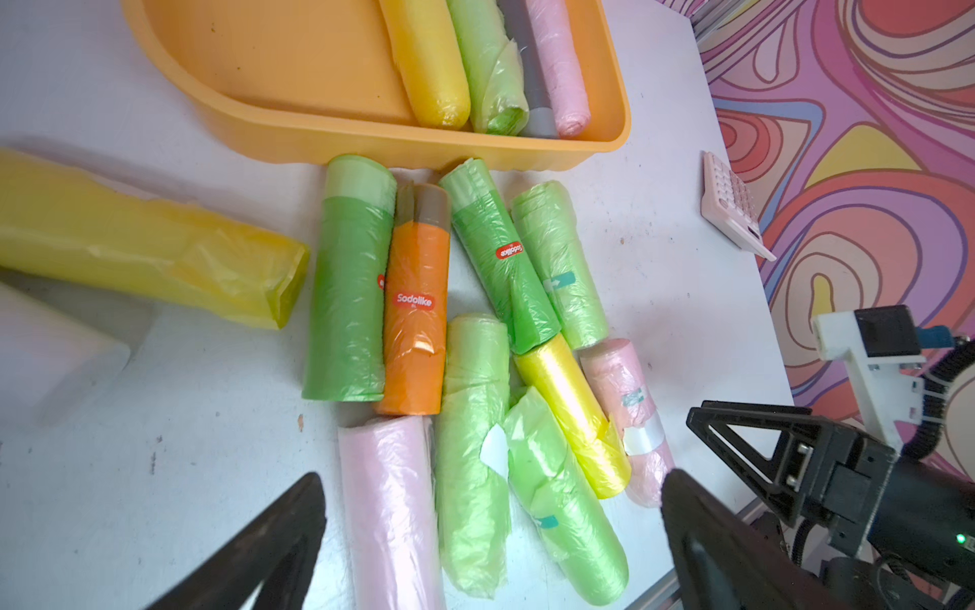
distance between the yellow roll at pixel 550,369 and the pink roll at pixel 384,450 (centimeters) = 13.3
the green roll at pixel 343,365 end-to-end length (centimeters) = 14.5
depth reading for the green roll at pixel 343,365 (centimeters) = 19.5
